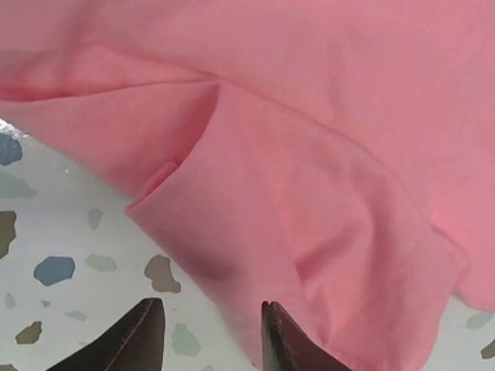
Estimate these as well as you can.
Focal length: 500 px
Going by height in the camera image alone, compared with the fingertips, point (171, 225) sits higher.
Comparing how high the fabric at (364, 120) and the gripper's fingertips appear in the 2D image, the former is higher.
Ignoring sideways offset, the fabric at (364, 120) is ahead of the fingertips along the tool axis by 7 centimeters.
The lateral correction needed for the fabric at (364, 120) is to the right.
